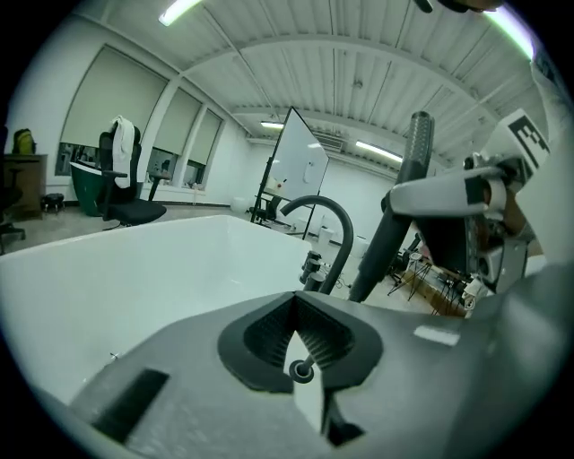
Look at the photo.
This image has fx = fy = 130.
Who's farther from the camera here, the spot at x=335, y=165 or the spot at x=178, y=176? spot at x=335, y=165
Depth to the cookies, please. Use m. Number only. no cookies in this image
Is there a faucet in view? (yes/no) yes
